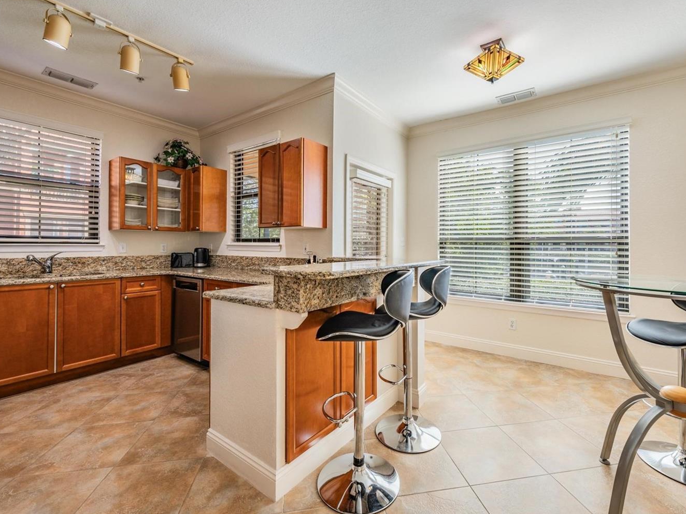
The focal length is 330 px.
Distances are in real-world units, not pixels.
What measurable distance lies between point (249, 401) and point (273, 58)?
267cm

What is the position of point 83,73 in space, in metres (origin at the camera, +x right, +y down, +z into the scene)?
(-2.35, -1.68, 3.17)

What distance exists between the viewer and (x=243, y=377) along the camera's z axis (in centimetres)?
181

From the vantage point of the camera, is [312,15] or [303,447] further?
[312,15]

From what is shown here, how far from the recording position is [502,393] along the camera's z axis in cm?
263

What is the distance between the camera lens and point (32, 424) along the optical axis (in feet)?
8.03

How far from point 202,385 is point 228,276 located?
38.8 inches

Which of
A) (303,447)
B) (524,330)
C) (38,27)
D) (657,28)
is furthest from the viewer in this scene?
(524,330)

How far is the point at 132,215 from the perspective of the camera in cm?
391

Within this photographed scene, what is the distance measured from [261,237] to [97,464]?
2438 mm

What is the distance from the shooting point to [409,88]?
10.5ft

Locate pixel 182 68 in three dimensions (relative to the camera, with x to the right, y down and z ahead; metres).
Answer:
(-1.26, -1.51, 2.69)

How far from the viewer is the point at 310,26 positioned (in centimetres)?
239

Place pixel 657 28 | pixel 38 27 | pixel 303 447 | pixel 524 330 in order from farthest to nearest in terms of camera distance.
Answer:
pixel 524 330, pixel 38 27, pixel 657 28, pixel 303 447

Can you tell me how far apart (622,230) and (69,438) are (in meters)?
4.60

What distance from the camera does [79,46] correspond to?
2.75m

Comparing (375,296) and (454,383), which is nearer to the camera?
(375,296)

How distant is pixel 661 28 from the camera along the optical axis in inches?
84.6

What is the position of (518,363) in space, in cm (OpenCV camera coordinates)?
(185, 111, 330)

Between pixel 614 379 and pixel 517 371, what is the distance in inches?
32.5

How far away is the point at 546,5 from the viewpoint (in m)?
2.02

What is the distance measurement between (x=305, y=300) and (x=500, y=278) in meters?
2.82

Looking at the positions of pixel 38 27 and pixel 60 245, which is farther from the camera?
pixel 60 245
